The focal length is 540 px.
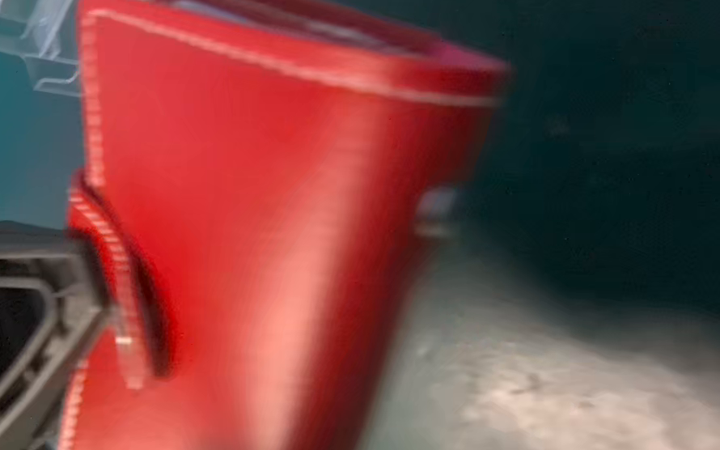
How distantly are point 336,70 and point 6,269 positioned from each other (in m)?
0.093

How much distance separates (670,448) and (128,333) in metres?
0.113

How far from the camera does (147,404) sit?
0.100 metres

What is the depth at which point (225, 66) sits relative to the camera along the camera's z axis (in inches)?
2.88

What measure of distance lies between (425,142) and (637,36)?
0.081 metres

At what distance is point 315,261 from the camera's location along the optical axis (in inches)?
2.79

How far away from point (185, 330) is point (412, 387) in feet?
0.318

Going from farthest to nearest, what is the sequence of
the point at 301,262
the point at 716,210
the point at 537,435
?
the point at 537,435, the point at 716,210, the point at 301,262

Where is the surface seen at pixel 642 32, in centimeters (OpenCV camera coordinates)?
(5.2, -3.5, 12.8)

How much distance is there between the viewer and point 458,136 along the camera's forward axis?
68 millimetres

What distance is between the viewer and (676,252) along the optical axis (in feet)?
0.421

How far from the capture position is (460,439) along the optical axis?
163 millimetres

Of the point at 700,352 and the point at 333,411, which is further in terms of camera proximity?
the point at 700,352

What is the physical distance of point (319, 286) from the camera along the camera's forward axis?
0.234ft

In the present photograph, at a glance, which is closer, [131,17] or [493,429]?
[131,17]

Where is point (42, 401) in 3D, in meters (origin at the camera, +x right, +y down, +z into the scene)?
(-0.073, 0.038, 0.110)

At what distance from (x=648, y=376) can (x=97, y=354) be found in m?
0.116

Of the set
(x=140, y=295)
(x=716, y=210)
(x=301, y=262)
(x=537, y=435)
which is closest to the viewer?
(x=301, y=262)

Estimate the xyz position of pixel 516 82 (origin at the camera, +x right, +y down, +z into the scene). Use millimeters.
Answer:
(33, -31, 143)

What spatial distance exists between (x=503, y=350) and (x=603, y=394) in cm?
2.2

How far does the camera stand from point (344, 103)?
0.065 metres

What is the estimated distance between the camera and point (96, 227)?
0.323ft
